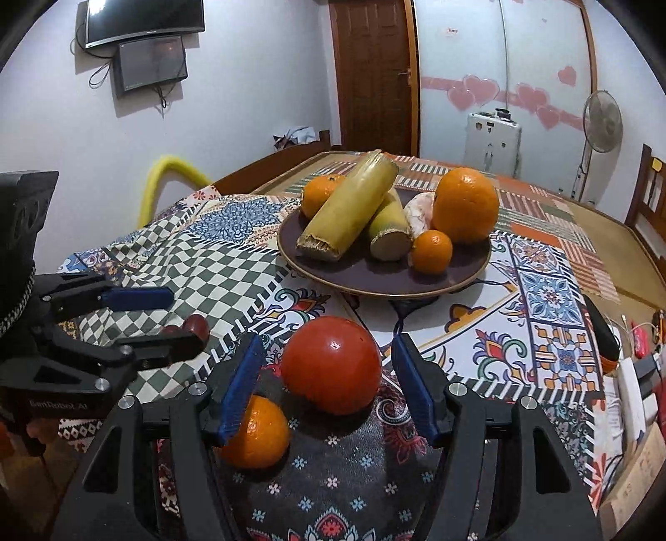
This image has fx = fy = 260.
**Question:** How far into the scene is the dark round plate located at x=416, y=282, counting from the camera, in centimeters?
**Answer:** Roughly 18 centimeters from the viewpoint.

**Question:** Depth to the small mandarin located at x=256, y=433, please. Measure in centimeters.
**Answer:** Estimated at 9 centimeters.

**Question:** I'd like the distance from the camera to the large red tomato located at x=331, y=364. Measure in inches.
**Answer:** 4 inches or so.

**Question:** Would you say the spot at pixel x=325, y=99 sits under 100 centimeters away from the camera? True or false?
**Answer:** false

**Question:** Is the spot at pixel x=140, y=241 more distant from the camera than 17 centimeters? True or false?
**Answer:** true

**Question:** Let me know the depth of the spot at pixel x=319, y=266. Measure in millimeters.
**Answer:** Roughly 196 millimeters.

